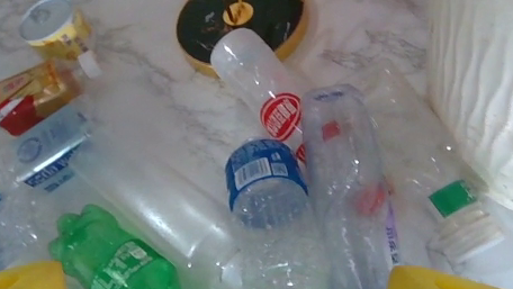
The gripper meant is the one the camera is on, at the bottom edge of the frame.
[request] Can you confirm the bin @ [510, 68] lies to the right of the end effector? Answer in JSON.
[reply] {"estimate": true}
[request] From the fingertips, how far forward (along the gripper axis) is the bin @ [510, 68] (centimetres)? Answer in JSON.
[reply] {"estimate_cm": 14.5}
